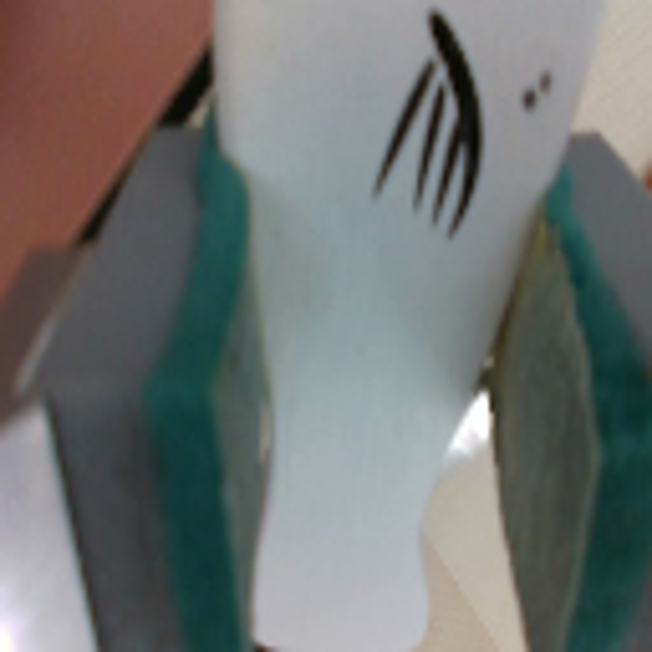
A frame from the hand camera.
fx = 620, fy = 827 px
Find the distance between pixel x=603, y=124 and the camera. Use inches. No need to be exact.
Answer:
10 in.
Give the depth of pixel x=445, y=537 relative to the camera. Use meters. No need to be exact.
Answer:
0.30 m.
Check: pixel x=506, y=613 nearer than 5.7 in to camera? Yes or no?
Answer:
No.
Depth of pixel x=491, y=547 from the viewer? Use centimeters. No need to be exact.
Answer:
30 cm.
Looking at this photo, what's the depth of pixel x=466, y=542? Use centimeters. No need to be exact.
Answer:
30 cm.
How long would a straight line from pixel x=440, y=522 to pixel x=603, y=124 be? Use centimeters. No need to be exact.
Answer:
15 cm.
